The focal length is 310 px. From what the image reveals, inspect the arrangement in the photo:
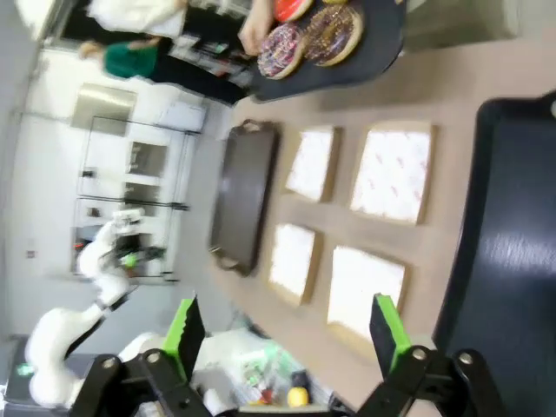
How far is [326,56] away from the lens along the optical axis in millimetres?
394

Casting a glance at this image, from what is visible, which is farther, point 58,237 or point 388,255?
point 58,237

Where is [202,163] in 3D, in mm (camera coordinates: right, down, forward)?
(-936, -646, 3775)

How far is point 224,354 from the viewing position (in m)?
0.88

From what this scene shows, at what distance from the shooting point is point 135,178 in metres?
3.79

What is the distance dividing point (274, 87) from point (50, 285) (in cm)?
425.5

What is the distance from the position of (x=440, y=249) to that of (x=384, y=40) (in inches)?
11.00

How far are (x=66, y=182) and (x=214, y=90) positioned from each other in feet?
7.37

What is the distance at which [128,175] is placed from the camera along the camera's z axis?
146.64 inches

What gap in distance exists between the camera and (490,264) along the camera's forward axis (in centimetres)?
31.5

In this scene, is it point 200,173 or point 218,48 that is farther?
point 200,173

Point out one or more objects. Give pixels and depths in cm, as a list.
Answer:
- chocolate donut (333, 33): 38.4 cm
- sprinkled donut (282, 49): 47.5 cm

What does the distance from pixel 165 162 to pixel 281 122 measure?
3570mm

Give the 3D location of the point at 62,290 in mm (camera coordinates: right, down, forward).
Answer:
(-2883, 990, 3419)

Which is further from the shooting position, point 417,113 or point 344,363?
point 344,363

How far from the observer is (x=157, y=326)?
13.911 ft

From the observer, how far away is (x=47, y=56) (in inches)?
107.54

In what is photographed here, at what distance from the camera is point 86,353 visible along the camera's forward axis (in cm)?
372.8
